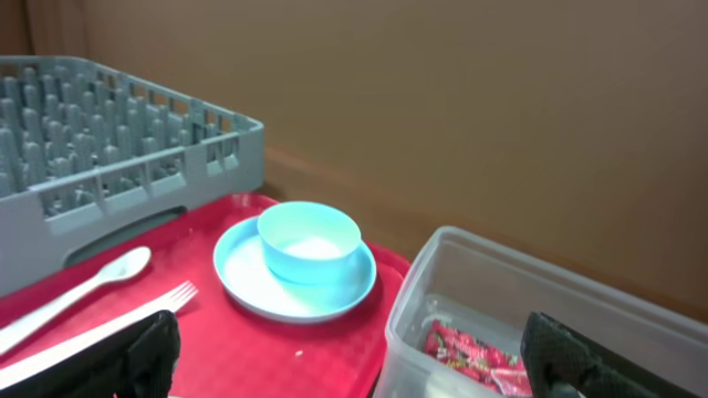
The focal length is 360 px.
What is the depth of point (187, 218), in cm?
44.9
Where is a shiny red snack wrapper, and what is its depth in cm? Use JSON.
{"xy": [476, 358], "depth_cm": 33.9}
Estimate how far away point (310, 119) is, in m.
0.684
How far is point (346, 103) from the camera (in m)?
0.639
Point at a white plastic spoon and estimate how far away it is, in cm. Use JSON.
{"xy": [128, 264], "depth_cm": 36.5}
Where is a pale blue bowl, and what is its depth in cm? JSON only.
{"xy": [311, 233], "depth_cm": 46.4}
